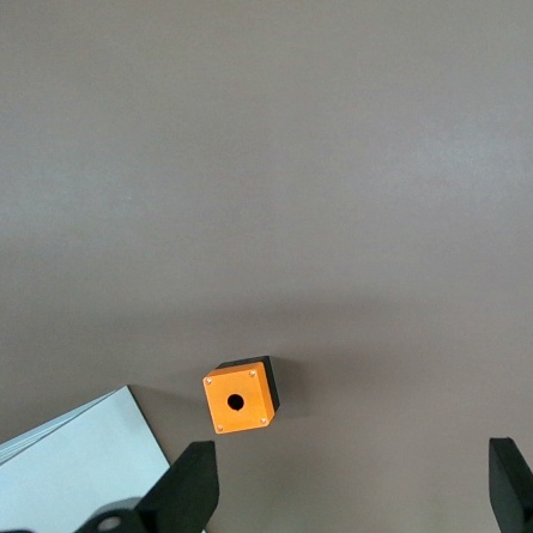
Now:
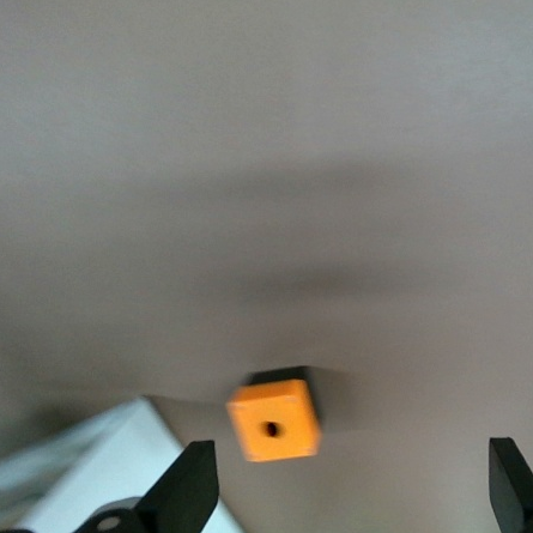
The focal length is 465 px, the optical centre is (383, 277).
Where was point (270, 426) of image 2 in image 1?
[233, 399]
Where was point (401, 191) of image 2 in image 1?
[348, 210]
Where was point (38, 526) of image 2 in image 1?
[35, 453]
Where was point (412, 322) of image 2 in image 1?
[356, 317]
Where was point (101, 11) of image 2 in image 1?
[136, 79]
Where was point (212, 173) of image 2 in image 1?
[205, 194]
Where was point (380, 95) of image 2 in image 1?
[333, 140]
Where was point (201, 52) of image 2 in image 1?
[205, 108]
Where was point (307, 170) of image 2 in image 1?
[277, 194]
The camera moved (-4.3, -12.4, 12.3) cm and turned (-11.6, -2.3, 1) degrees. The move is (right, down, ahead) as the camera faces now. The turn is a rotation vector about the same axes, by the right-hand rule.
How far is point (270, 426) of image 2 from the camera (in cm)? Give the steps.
Match in image 1: (233, 399)
Lens distortion: small
Without the rotation = (233, 399) rotated by (11.6, 2.3, -1) degrees = (259, 304)
Parallax in y = 304 - 426 = -122 px
Pixels from centre = 304 - 277 = 27 px
Depth = (focal length * move down - pixels from centre * move ahead) / parallax = (465 * (-12.4) - 27 * 12.3) / (-122) = (-5766 - 332.1) / (-122) = -6098.1 / (-122) = 50.0 cm
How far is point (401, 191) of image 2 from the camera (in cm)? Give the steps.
Match in image 1: (348, 210)
Lens distortion: small
Without the rotation = (348, 210) rotated by (11.6, 2.3, -1) degrees = (363, 110)
Parallax in y = 110 - 191 = -81 px
Pixels from centre = 110 - 277 = -167 px
Depth = (focal length * move down - pixels from centre * move ahead) / parallax = (465 * (-12.4) - (-167) * 12.3) / (-81) = (-5766 - (-2054.1)) / (-81) = -3711.9 / (-81) = 45.8 cm
